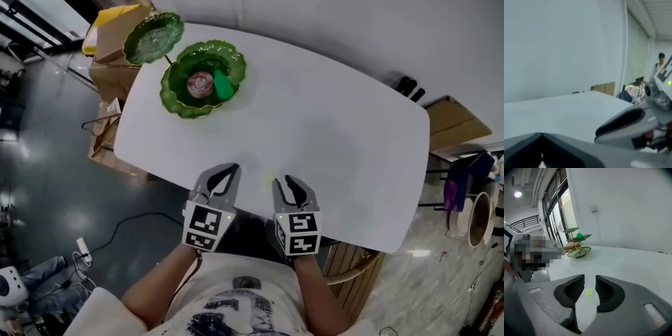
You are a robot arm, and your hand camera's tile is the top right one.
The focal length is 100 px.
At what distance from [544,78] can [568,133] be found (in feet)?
1.597

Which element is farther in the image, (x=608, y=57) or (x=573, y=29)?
(x=608, y=57)

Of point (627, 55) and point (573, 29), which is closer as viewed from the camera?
point (573, 29)

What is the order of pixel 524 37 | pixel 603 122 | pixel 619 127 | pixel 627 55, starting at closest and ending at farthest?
pixel 619 127 < pixel 603 122 < pixel 524 37 < pixel 627 55

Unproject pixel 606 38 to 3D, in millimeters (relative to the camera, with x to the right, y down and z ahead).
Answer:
(252, -550, 1269)

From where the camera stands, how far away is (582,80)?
103.8cm

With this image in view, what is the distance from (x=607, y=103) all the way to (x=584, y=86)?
0.447 metres

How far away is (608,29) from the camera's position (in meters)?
1.286

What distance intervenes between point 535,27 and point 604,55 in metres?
0.919

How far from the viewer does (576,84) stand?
988 mm

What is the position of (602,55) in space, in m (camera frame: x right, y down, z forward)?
(0.178, -0.336, 1.246)

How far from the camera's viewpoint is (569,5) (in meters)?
0.753

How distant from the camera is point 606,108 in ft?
1.954

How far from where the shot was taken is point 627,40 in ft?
5.885

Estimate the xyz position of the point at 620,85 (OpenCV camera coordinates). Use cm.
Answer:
(57.7, 2.8, 189.7)

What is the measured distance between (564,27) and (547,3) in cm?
23.1

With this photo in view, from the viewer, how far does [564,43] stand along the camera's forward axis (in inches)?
30.54

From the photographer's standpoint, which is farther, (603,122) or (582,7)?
(582,7)

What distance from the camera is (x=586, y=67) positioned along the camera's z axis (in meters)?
1.047

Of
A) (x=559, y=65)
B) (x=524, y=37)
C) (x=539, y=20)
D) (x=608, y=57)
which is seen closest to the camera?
(x=524, y=37)

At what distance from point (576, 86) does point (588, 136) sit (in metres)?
0.675

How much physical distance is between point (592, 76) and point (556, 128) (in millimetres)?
877

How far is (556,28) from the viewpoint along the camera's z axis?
2.271 ft
